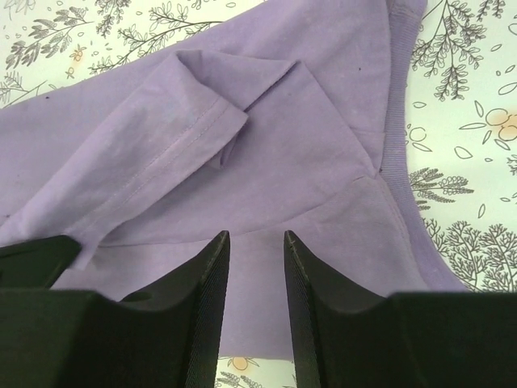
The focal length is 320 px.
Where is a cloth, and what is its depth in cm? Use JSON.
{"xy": [245, 129], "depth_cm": 19.4}
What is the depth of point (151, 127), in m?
0.18
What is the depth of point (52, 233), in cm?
17.8
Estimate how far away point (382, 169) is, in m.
0.17
